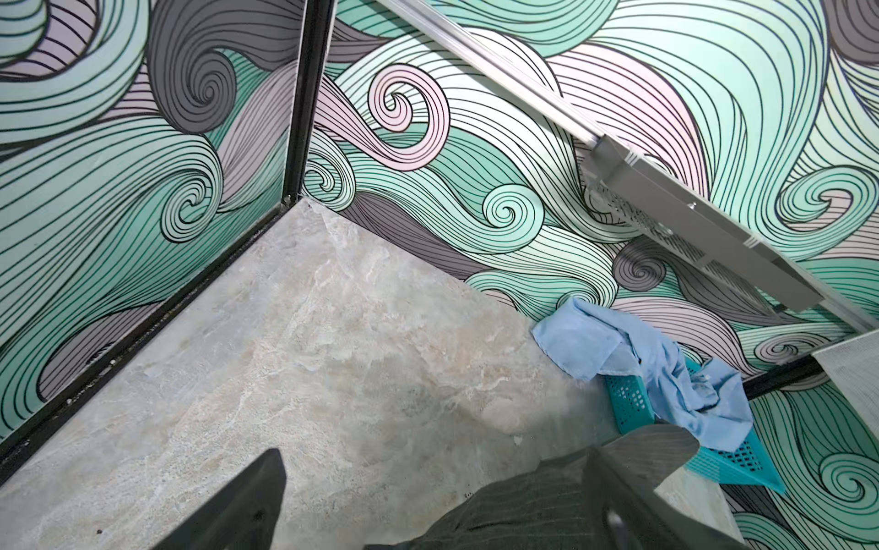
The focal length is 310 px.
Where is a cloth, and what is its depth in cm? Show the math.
Position in the image: (593, 340)
Endpoints: (549, 316), (752, 424)
Span in the image = √((752 - 549)² + (424 - 316)²) = 230 px
Physical span ≈ 51.4 cm
Distance = focal length · physical span / span in the image = 310 · 51.4 / 230 = 69.3 cm
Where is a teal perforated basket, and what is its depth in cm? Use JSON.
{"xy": [740, 472], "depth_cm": 61.5}
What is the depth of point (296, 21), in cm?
48.0
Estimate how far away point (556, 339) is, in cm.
73.1
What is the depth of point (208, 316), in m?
0.44
